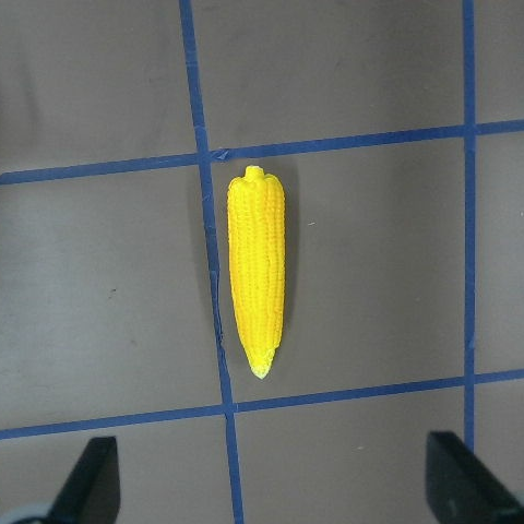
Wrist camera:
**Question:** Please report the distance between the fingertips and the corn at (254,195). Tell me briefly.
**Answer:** That's about 27.0cm.

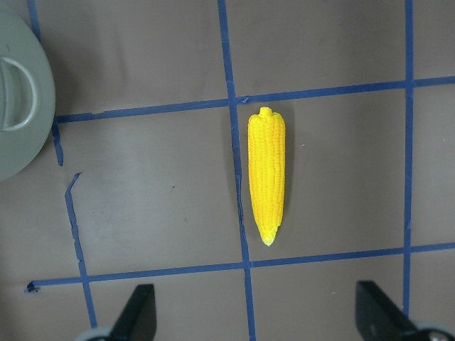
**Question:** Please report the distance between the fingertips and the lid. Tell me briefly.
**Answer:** That's about 32.2cm.

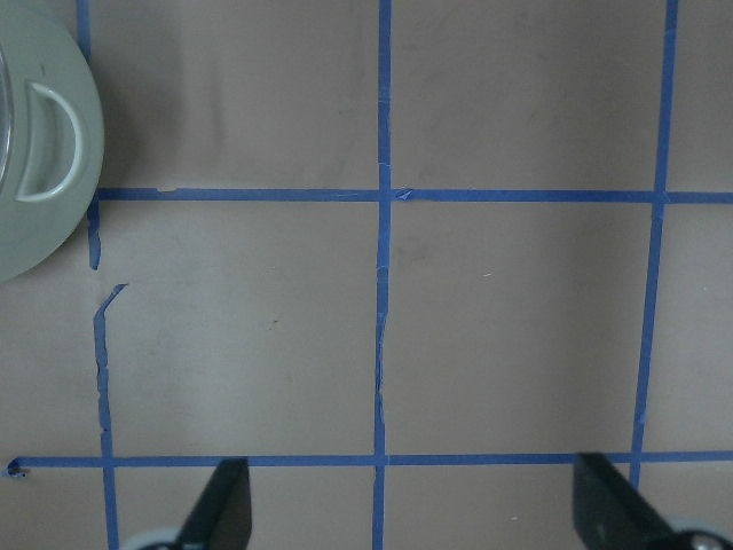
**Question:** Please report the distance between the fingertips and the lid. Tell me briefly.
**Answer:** That's about 30.5cm.

